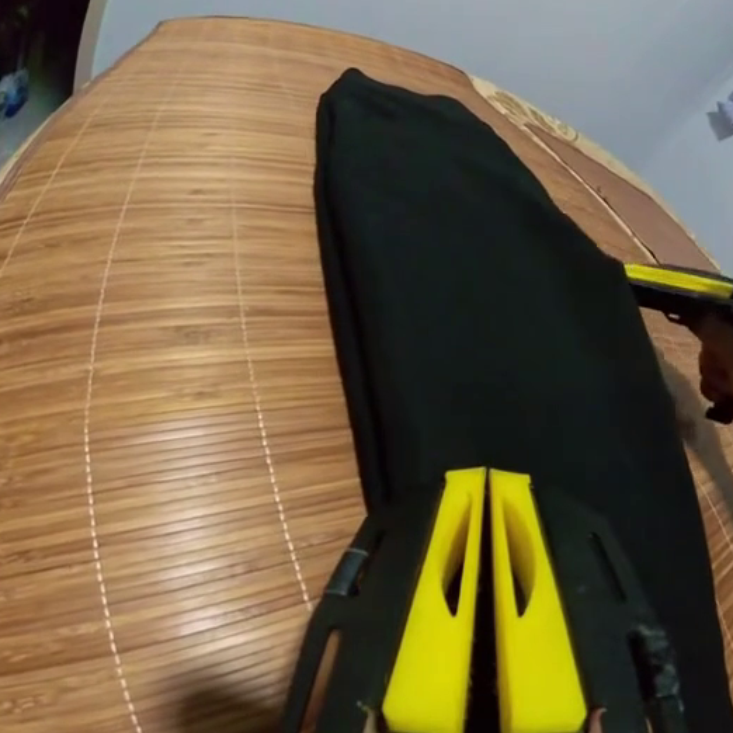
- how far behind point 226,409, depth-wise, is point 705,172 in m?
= 1.695
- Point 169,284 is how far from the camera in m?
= 0.243
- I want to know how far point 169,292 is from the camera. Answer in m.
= 0.238
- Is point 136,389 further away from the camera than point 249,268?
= no
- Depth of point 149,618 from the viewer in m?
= 0.127
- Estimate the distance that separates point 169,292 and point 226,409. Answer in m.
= 0.094
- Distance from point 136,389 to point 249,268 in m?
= 0.113
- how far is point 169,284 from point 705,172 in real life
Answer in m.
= 3.080
